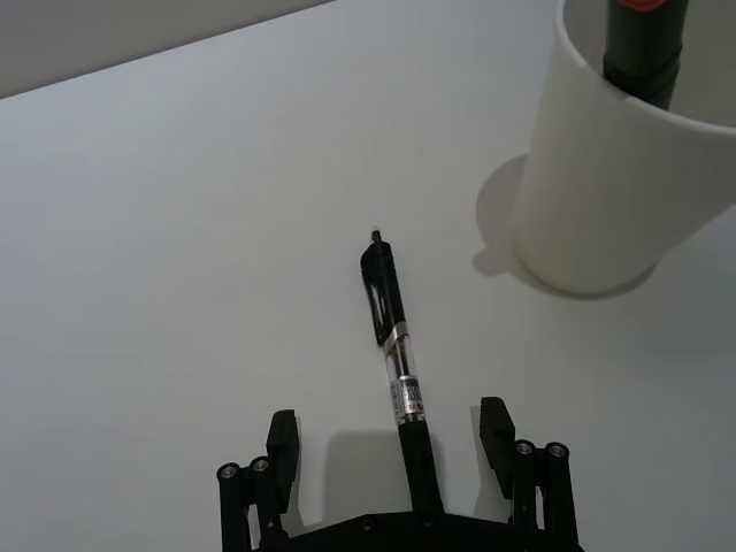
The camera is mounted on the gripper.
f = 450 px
I need to know if the pen holder at (x=610, y=196) is closer than 0.07 meters to the camera.
No
Give me the range from the camera to the black pen at (x=391, y=334). (Unit: meters)
Approximately 0.193 meters
Along the viewing direction, how far away is the surface at (x=227, y=322) in meters?
Approximately 0.208 meters
For this image, determine the depth of the surface at (x=585, y=499). (Unit: meters)
Approximately 0.169 meters
How much further from the lens than the surface at (x=603, y=418) is the surface at (x=238, y=198) in meters?
Approximately 0.060 meters
